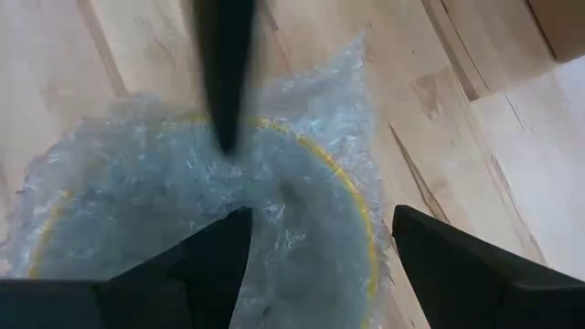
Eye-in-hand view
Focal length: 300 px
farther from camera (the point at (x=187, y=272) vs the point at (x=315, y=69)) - The point at (x=315, y=69)
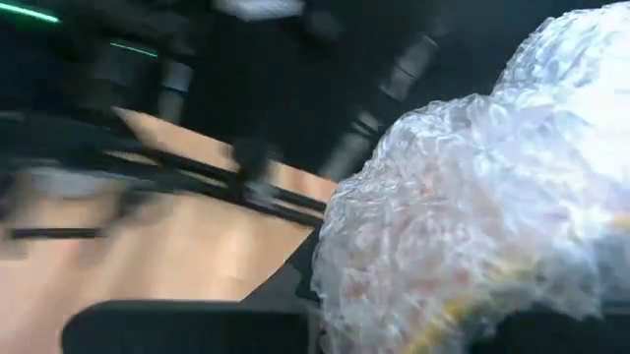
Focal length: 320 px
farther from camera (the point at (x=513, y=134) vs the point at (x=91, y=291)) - The point at (x=91, y=291)
